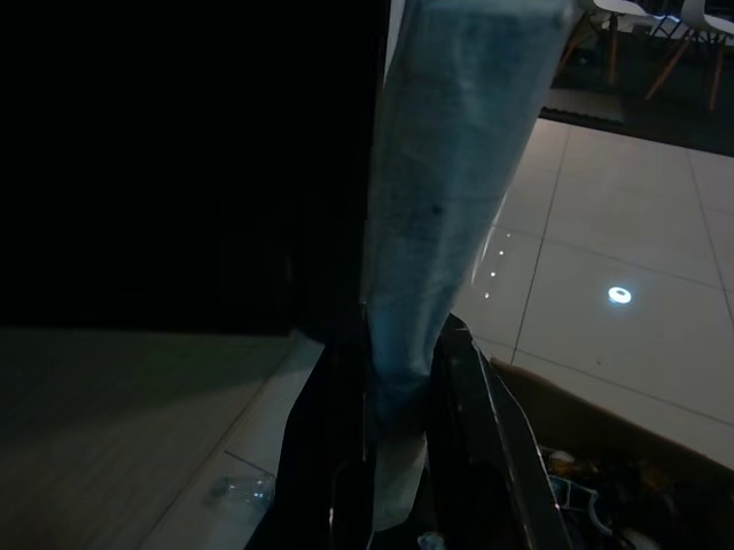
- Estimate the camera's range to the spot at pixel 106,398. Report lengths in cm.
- 96.0cm
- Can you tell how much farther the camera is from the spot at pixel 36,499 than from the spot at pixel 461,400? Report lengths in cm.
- 76.6cm
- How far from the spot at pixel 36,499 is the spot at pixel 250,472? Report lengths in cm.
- 38.0cm
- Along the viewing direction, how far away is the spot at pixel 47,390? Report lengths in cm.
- 97.1cm
